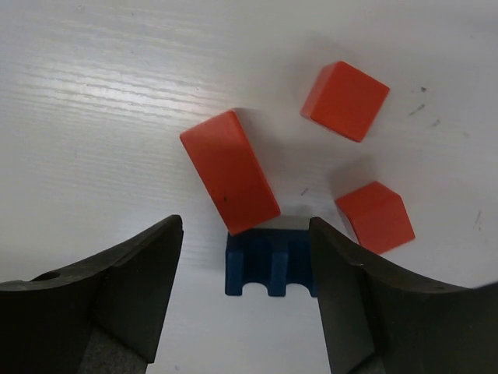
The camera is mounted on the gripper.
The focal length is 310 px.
If this photo were rotated 180 degrees, would the long red-orange block at pixel (229, 171) end up to the left or right of the smaller red-orange block at pixel (375, 216)?
Right.
If the red-orange cube at pixel (345, 100) got shoved away from the long red-orange block at pixel (229, 171), would it move to the right from the camera's view?
Yes.
Is the smaller red-orange block at pixel (375, 216)'s pixel column index in the image lower than the notched blue block at pixel (272, 265)'s?
No.
If the items were listed from top to bottom as they appear in the image, would the smaller red-orange block at pixel (375, 216) come before the red-orange cube at pixel (345, 100)?
No.
Which image direction, left or right, takes a centred tool away from the red-orange cube at pixel (345, 100)?
Left.
